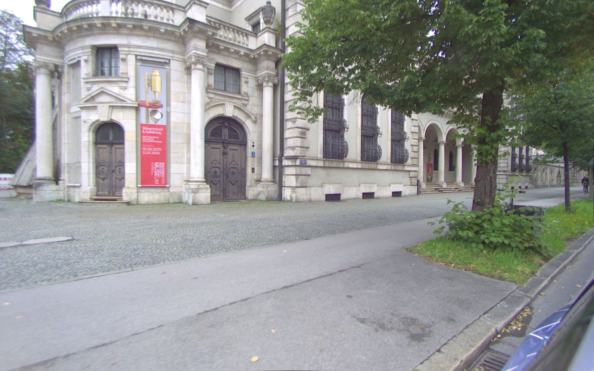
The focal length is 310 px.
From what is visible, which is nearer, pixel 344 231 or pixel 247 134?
pixel 344 231

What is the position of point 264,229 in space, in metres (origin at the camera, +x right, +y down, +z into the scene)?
(-0.72, 1.18, 7.82)

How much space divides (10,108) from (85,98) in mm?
32288

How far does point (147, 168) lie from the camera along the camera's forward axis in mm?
12758

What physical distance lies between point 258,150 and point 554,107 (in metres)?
12.7

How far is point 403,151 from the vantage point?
66.2 ft

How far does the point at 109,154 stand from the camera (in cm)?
1289

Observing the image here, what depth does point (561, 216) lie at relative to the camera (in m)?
10.1

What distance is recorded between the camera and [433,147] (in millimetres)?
33650

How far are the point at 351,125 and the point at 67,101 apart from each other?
1361 centimetres

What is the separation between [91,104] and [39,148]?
3.52 m

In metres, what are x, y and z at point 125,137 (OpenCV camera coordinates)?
(-6.86, -1.77, 12.58)

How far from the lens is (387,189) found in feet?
62.9

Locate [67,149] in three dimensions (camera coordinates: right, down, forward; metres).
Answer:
(-9.97, -1.39, 13.60)

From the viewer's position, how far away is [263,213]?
36.7ft

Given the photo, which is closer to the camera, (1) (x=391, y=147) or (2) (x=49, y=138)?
(2) (x=49, y=138)

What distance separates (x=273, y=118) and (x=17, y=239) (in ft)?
36.9

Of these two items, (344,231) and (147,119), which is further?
(147,119)

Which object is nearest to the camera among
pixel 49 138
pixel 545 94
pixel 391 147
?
pixel 545 94

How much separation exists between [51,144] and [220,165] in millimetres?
8794

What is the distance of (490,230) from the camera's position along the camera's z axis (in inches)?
220

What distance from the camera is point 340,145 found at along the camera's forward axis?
16.7 metres

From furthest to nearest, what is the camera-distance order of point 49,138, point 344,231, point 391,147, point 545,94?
point 391,147 > point 49,138 > point 545,94 > point 344,231
